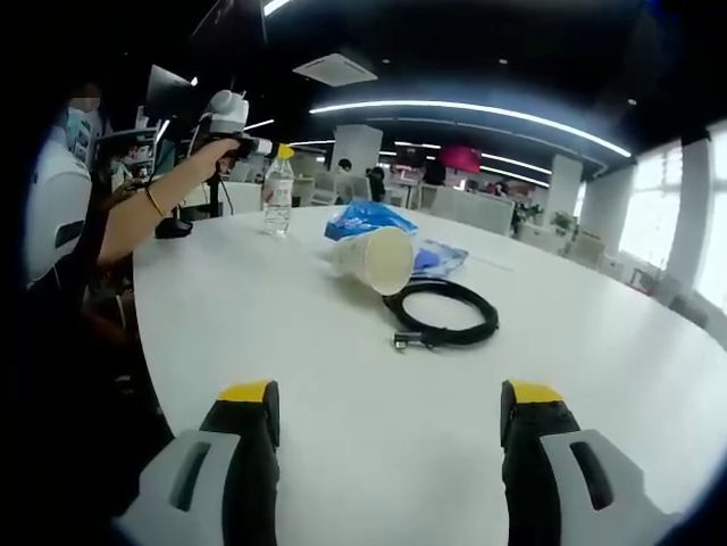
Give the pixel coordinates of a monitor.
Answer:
[164, 97]

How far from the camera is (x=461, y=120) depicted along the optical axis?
13.616ft

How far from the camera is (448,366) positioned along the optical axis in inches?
7.66

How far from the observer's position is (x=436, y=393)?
165 millimetres

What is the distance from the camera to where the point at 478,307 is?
29.7 centimetres

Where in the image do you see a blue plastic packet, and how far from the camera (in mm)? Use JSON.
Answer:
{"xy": [369, 221], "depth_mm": 382}

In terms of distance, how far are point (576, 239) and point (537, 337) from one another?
3023 mm

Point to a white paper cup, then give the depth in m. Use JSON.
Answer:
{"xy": [376, 258], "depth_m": 0.255}

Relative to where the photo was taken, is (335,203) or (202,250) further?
(335,203)

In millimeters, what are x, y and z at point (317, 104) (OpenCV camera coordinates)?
(-1537, -3861, 4192)

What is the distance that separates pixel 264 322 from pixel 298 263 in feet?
0.52

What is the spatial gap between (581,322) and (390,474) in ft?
1.29

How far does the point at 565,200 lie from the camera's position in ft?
13.91

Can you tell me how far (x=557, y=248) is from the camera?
270.4cm

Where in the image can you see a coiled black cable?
(443, 313)

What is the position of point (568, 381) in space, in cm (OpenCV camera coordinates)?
(18.6, 10.6, 17.9)

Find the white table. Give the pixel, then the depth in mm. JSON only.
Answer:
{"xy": [376, 444], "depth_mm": 119}

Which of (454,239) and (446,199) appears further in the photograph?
(446,199)

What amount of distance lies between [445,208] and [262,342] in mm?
1392

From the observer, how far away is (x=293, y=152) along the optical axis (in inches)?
16.45

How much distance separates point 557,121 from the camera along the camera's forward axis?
259.8 centimetres

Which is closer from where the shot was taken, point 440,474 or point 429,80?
point 440,474
